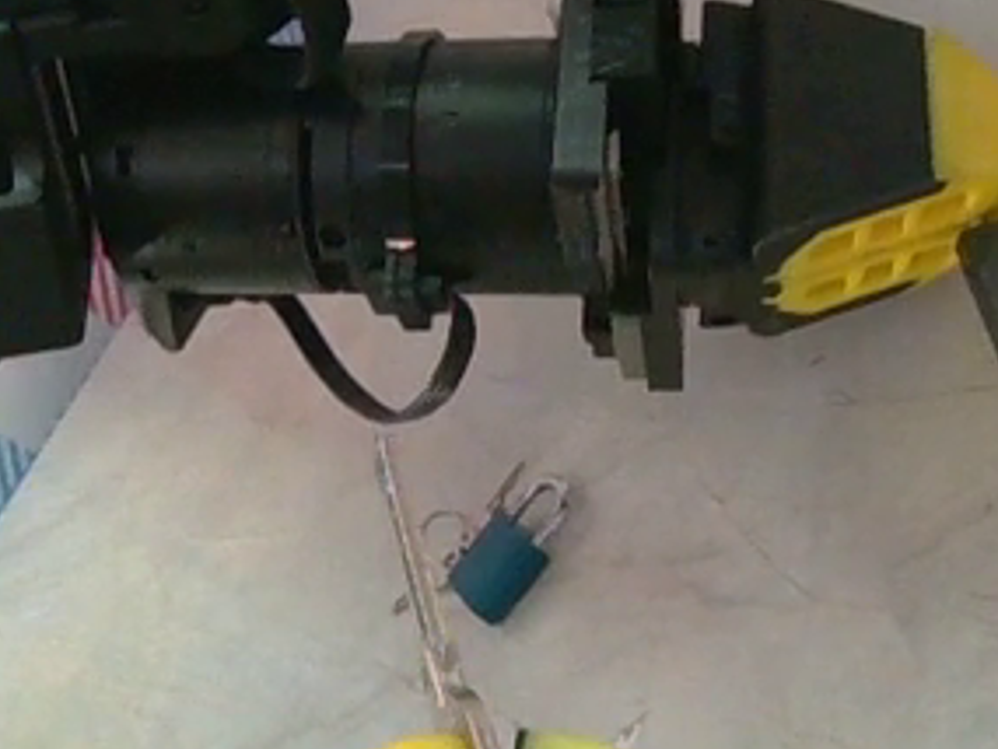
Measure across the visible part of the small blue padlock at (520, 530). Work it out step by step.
True span ≈ 4.3 cm
Edge pixels: (472, 609), (553, 478)
Span in pixels = sqrt((553 - 472)^2 + (609 - 478)^2) = 154 px
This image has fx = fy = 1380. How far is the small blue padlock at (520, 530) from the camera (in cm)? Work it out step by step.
Distance from the camera = focal length * true span / span in pixels = 1380 * 4.3 / 154 = 38.5 cm
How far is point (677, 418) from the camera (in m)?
0.37
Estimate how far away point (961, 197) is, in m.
0.27
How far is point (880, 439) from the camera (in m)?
0.31
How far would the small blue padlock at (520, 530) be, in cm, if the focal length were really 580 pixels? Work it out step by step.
Distance from the camera = focal length * true span / span in pixels = 580 * 4.3 / 154 = 16.2 cm
